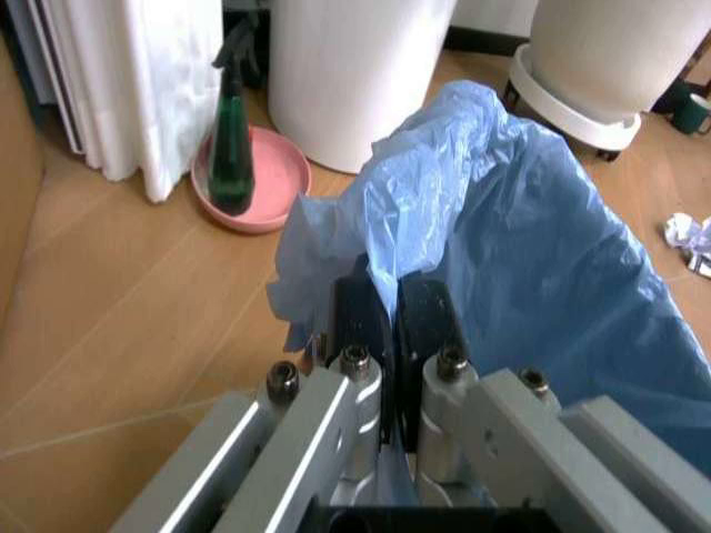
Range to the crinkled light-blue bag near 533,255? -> Its depth is about 23.5 centimetres.
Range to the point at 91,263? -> Its depth is about 50.5 centimetres.
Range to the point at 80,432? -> Its depth is about 40.0 centimetres.
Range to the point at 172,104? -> Its depth is about 55.7 centimetres.
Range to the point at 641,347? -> Its depth is about 22.1 centimetres.
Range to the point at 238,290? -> Its depth is about 54.3 centimetres.
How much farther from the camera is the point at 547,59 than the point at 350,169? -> I'd say 24.6 centimetres.
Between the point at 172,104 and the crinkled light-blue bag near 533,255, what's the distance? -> My estimate is 54.5 centimetres.
